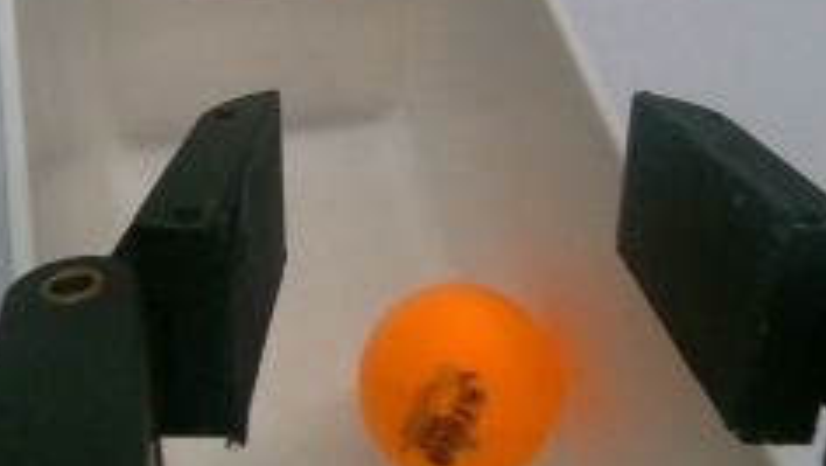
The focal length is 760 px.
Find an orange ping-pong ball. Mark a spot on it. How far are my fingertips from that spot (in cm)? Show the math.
Where the fingertips would meet: at (445, 157), depth ~ 11.2 cm
Orange ping-pong ball: at (456, 373), depth ~ 15.7 cm
Ahead = object depth - fingertip depth = 15.7 - 11.2 = 4.5 cm
Right of the fingertips ~ 0.6 cm
Down from the fingertips ~ 4.5 cm
Total distance = sqrt(ahead**2 + right**2 + down**2) = sqrt(4.5**2 + 0.6**2 + 4.5**2) = 6.4 cm
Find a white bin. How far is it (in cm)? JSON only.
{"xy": [453, 127], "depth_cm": 19.9}
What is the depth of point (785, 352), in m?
0.075
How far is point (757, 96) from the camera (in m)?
0.267
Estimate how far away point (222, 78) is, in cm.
21.4
